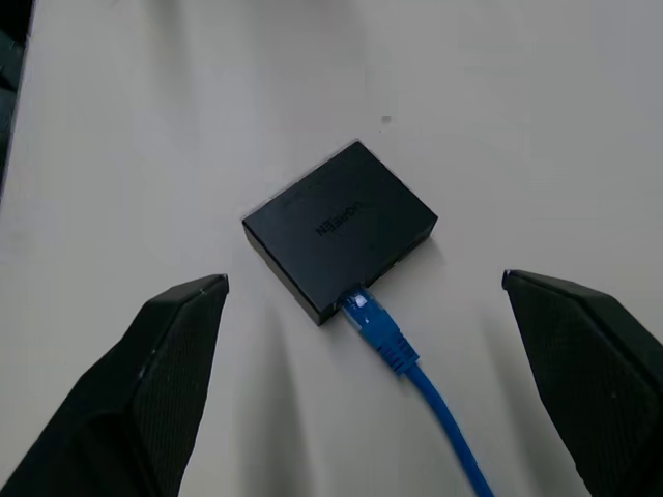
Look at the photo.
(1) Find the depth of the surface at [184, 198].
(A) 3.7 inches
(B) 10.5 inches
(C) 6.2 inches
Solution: (C)
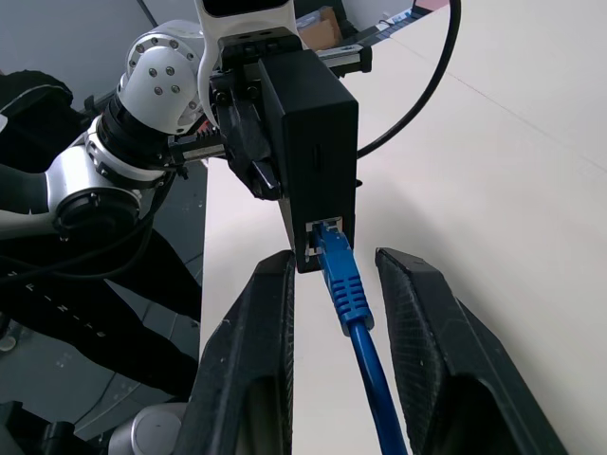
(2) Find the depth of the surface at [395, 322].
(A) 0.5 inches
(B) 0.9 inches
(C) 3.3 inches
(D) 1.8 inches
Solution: (C)
